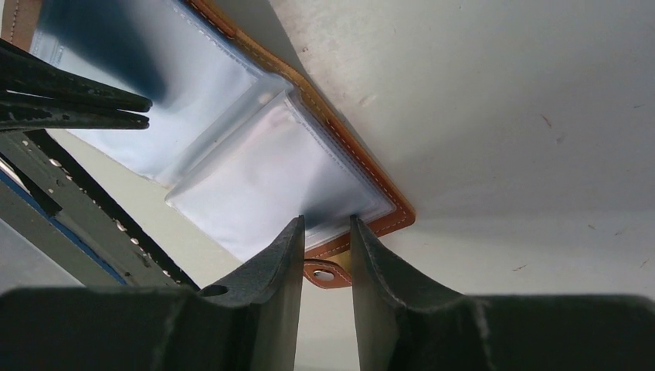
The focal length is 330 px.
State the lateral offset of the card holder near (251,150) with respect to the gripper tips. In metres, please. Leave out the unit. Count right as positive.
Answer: -0.029
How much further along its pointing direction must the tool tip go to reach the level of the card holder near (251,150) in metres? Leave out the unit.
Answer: 0.012
